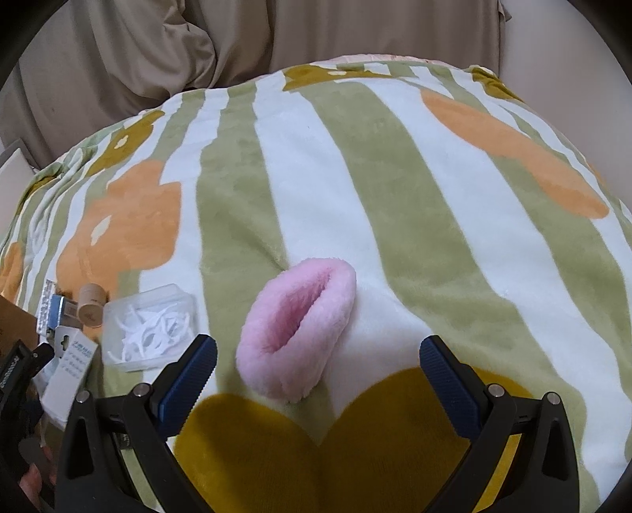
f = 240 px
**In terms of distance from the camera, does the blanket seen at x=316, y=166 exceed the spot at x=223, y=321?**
yep

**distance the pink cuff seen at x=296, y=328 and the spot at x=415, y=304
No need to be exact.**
3in

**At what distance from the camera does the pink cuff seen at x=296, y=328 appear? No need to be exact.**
5in

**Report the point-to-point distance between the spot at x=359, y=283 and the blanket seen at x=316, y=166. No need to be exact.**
4in

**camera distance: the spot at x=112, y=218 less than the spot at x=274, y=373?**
nope

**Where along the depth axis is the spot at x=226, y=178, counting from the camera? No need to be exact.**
8in

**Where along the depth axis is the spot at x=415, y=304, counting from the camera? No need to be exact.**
6in

